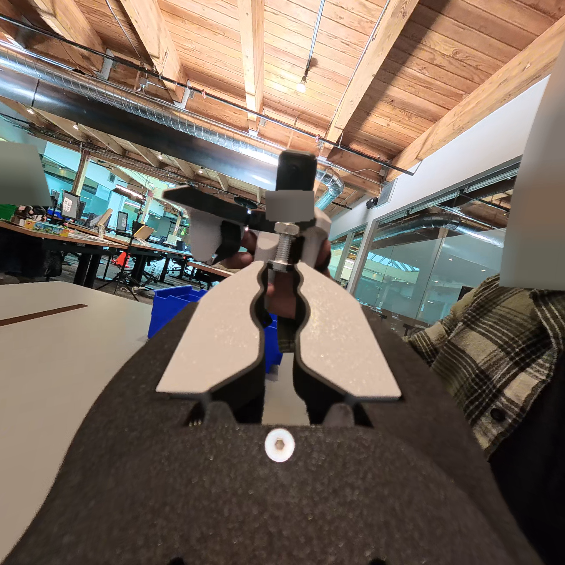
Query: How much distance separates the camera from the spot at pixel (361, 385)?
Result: approx. 0.2 feet
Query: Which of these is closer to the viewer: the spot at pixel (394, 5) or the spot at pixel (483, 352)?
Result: the spot at pixel (483, 352)
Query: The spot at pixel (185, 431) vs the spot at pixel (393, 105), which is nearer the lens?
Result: the spot at pixel (185, 431)
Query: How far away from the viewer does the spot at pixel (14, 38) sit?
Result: approx. 11.5 feet
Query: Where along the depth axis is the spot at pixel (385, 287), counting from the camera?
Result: approx. 13.9 feet
